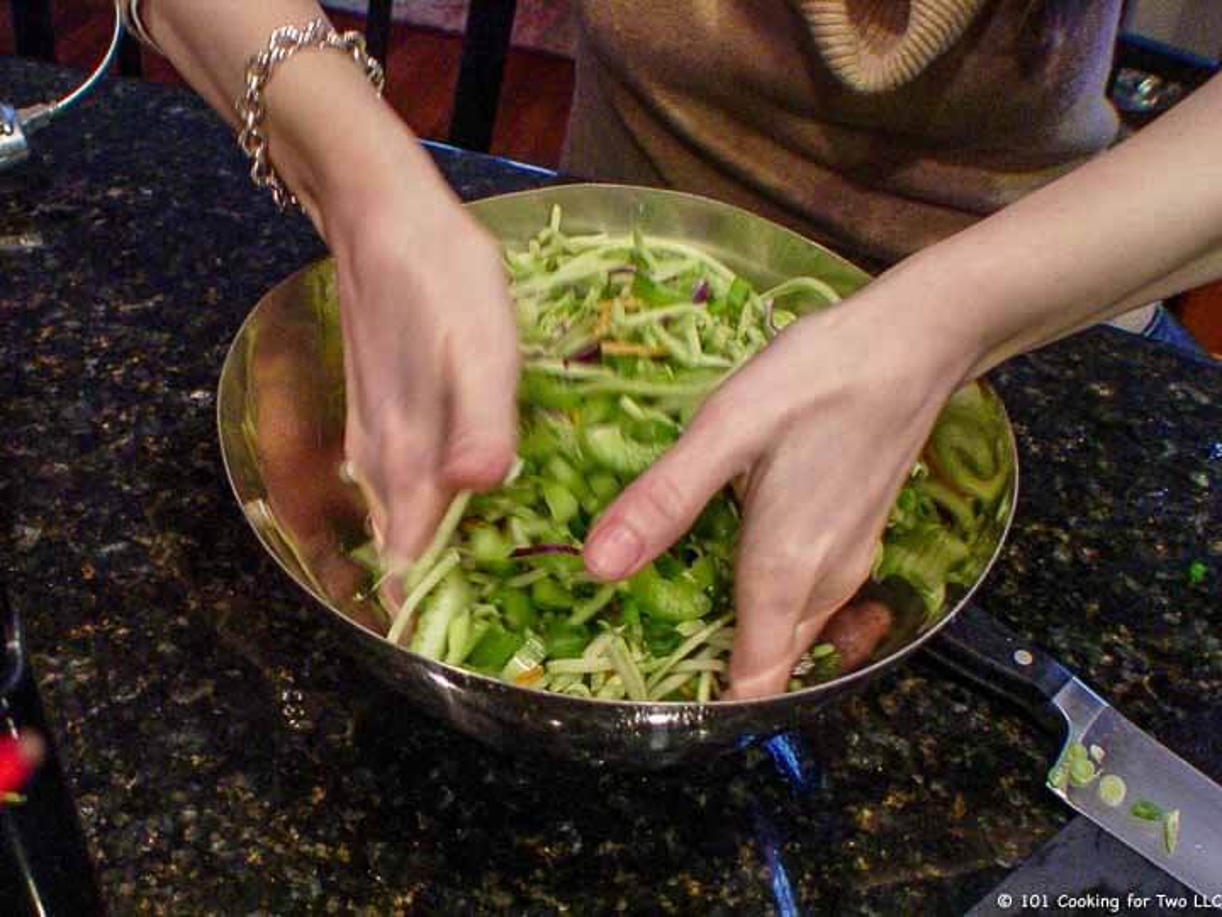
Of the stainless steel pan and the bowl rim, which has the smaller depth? the bowl rim
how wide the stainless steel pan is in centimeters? 33.9 cm
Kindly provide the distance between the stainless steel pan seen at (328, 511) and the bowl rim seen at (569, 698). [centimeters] 20.7 cm
